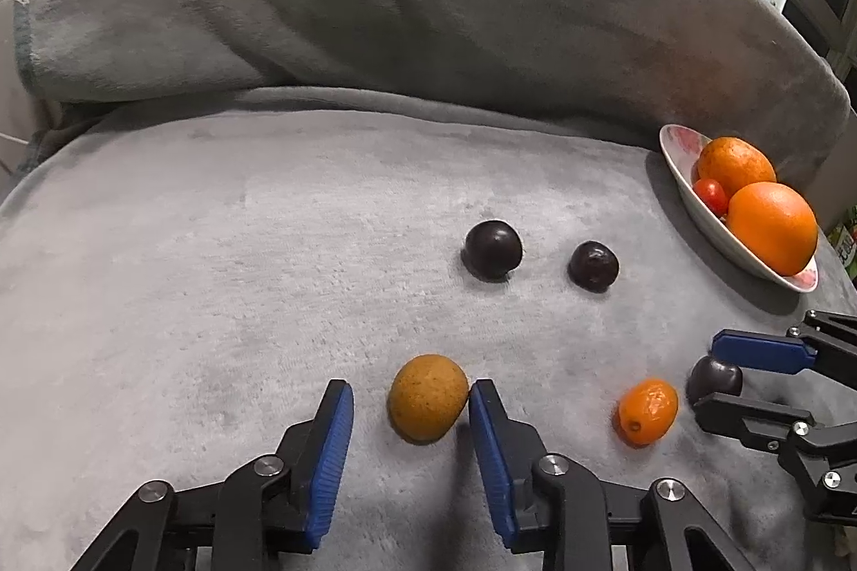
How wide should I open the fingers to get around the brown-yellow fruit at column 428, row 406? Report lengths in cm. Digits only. 2.3
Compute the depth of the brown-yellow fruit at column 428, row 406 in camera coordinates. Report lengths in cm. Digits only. 11.2
